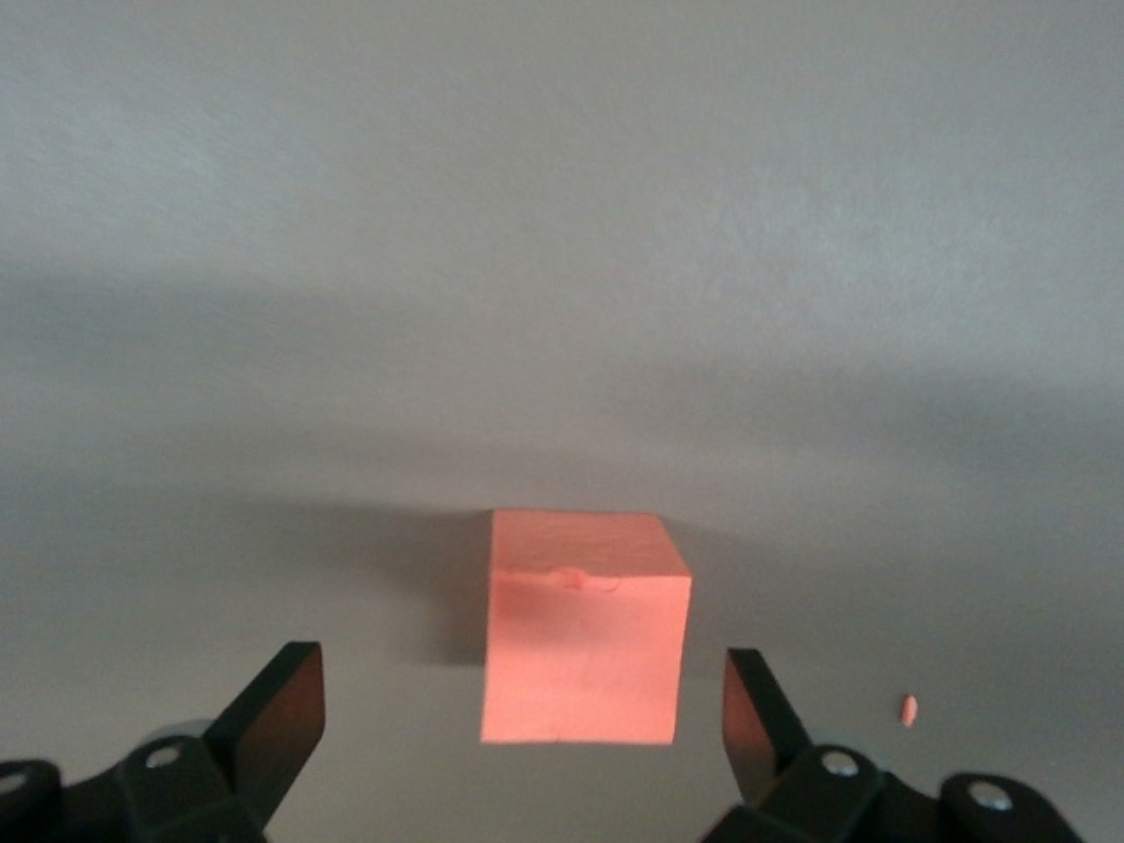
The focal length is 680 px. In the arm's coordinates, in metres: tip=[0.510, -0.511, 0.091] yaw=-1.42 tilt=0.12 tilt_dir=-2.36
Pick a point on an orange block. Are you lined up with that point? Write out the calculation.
Orange block: at (590, 587)
Spot straight below the gripper: (523, 612)
Gap right in the picture ≈ 0.020 m
Gap up in the picture ≈ 0.007 m
Picture right, in the arm's axes = (cos(yaw), sin(yaw)) = (cos(-1.42), sin(-1.42)) = (0.150, -0.989)
Picture up, in the arm's axes = (-sin(yaw), cos(yaw)) = (0.989, 0.150)
Move = gap right × picture right + gap up × picture up = 0.020 × (0.150, -0.989) + 0.007 × (0.989, 0.150) = (0.010, -0.019) m
New position = tip + move = (0.510, -0.511) + (0.010, -0.019) = (0.520, -0.530) m
Distance to move = √(0.010² + (-0.019)²) = 0.021 m
Lined up (within 0.02 m)? 0.021 ≥ 0.02, so no
